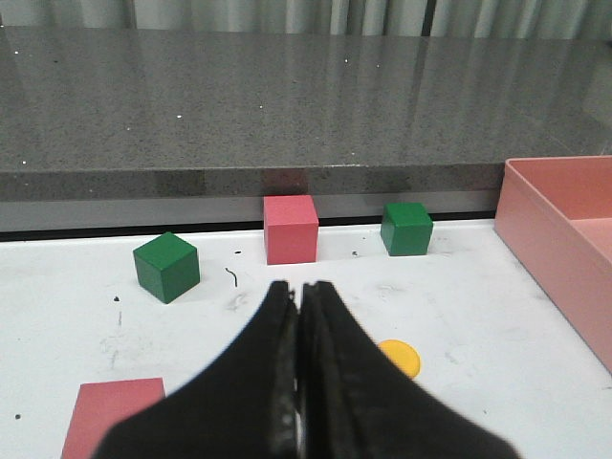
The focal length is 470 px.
<question>The green cube at pixel (166, 260) width?
A. 3.6 cm
B. 7.4 cm</question>
<answer>B</answer>
<question>How wide should I open the fingers to get around the pink block at pixel (290, 215)?
A. 6.2 cm
B. 3.2 cm</question>
<answer>A</answer>
